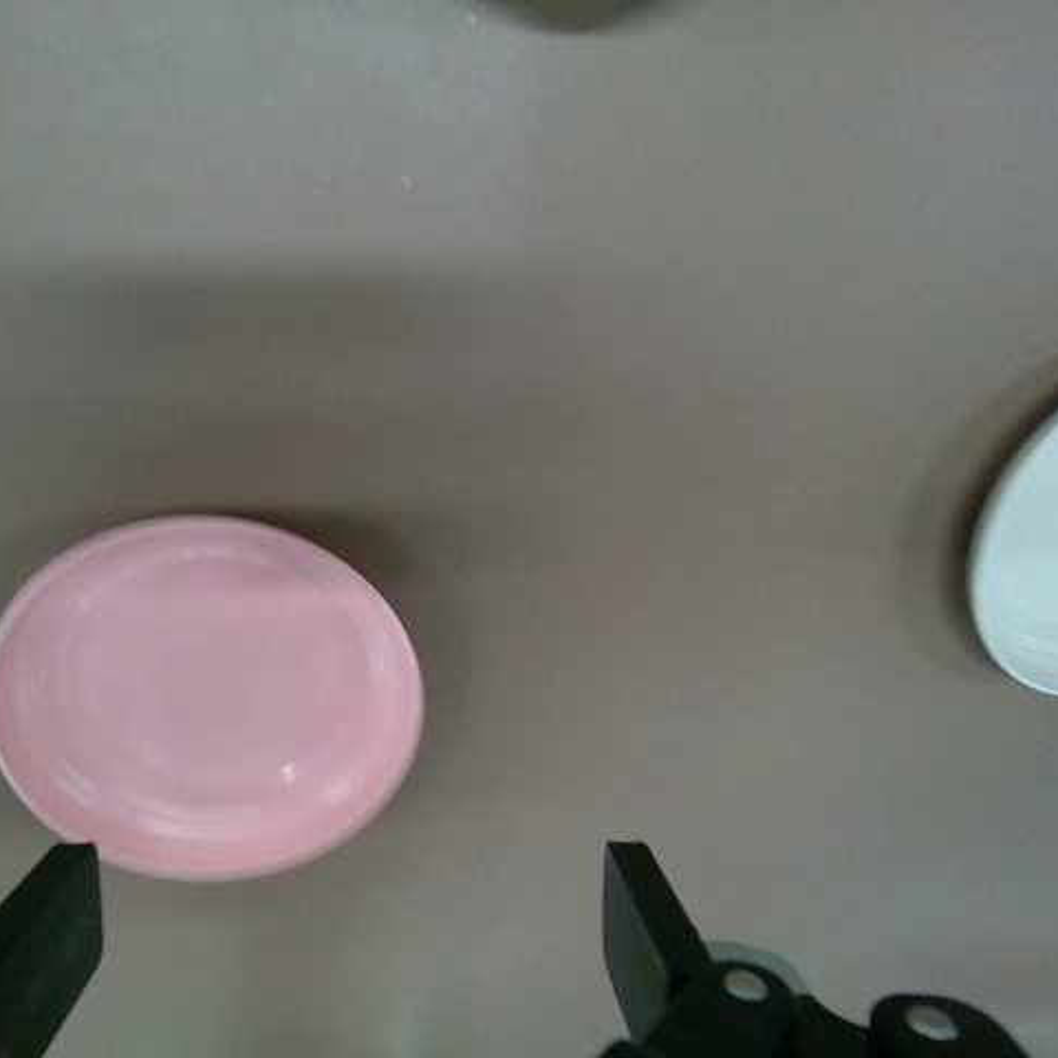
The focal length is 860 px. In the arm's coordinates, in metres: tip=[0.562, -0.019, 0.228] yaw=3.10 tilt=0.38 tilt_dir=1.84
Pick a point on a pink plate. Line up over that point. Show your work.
Pink plate: at (203, 688)
Spot straight below the gripper: (317, 450)
Error right in the picture ≈ -0.062 m
Error up in the picture ≈ -0.116 m
Picture right, in the arm's axes = (cos(yaw), sin(yaw)) = (cos(3.10), sin(3.10)) = (-0.999, 0.042)
Picture up, in the arm's axes = (-sin(yaw), cos(yaw)) = (-0.042, -0.999)
Move = error right × picture right + error up × picture up = -0.062 × (-0.999, 0.042) + (-0.116) × (-0.042, -0.999) = (0.067, 0.113) m
New position = tip + move = (0.562, -0.019) + (0.067, 0.113) = (0.629, 0.094) m
Distance to move = √(0.067² + 0.113²) = 0.131 m
Lined up before the move (within 0.02 m)? 0.131 ≥ 0.02, so no
